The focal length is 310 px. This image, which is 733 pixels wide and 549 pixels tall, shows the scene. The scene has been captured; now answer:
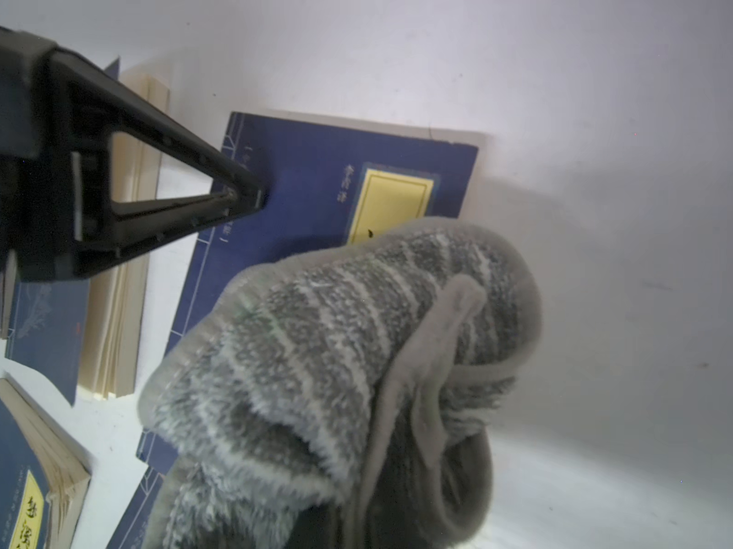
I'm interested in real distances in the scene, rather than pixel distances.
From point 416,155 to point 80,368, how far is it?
22.3 cm

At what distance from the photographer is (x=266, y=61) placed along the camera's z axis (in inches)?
6.58

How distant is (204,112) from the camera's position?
178mm

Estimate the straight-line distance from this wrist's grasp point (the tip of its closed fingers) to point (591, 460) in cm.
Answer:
8.9

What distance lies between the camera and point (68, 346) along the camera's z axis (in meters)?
0.180

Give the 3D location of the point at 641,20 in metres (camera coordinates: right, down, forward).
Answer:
(0.098, -0.085, 0.118)

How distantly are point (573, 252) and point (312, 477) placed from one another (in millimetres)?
113

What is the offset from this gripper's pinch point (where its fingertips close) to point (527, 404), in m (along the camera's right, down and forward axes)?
(0.067, -0.004, 0.026)

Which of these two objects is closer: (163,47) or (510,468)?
(510,468)

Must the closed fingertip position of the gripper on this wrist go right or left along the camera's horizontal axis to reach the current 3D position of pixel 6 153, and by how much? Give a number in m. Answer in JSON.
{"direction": "left", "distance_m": 0.091}

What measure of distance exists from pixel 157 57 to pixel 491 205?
0.229 m

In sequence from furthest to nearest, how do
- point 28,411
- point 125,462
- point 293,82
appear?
1. point 28,411
2. point 125,462
3. point 293,82

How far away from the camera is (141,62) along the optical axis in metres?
0.199

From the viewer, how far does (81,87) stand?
85 mm

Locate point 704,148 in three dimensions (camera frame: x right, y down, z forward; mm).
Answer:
(110, -39, 110)

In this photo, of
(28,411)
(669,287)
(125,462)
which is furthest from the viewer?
(28,411)

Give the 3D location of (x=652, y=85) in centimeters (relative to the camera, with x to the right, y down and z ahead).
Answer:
(9.9, -6.2, 11.5)

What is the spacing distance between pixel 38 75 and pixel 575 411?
0.629 ft

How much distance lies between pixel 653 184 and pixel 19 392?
403 millimetres

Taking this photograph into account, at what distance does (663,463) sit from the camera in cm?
10.9

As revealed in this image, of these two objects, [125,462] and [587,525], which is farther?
[125,462]

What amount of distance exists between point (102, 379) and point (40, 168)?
137 mm

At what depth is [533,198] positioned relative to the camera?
12.3cm

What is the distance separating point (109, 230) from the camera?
10.8 cm

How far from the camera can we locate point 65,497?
182 mm

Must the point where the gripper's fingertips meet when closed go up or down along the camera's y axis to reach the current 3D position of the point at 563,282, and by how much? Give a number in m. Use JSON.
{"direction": "up", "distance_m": 0.048}

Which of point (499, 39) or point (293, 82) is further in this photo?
point (293, 82)
